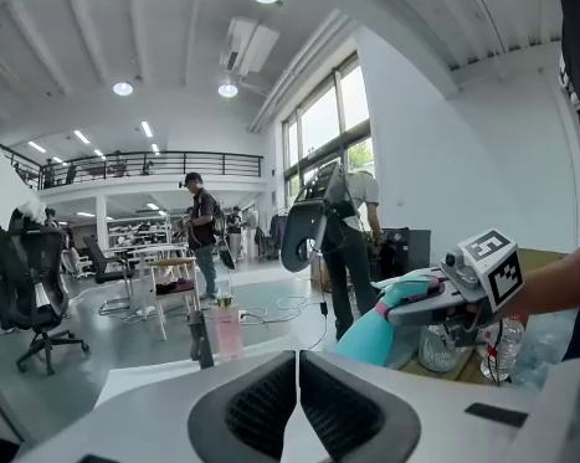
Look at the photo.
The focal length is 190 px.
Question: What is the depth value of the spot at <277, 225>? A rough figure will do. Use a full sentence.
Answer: Measured from the camera, the spot at <277, 225> is 5.3 metres away.

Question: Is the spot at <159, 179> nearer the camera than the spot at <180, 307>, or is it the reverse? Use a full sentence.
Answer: The spot at <159, 179> and the spot at <180, 307> differ in depth, and the closer of them is the spot at <180, 307>.

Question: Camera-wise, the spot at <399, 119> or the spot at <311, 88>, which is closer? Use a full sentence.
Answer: Between the spot at <399, 119> and the spot at <311, 88>, the lens is nearest to the spot at <399, 119>.

